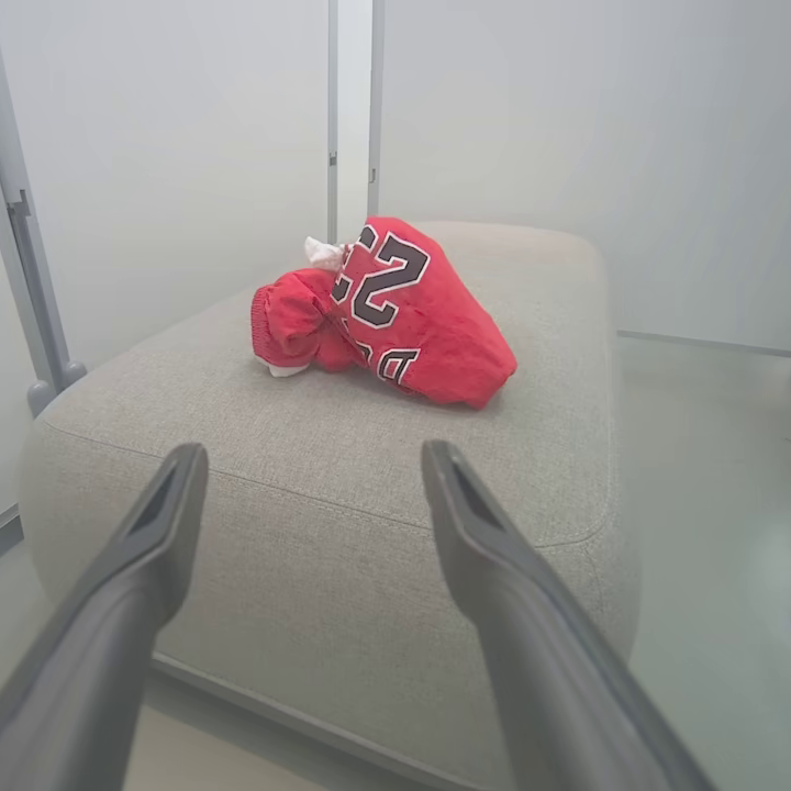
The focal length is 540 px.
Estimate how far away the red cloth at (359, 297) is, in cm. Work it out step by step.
Real size ~ 18.3 cm
Opposite edges: (279, 279), (497, 329)
Apparent size = sqrt((497 - 279)**2 + (329 - 279)**2) = 224 px
Depth = focal length * real size / apparent size = 540 * 18.3 / 224 = 44.1 cm
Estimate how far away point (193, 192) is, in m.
1.042
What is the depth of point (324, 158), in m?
1.573
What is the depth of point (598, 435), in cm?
42.6
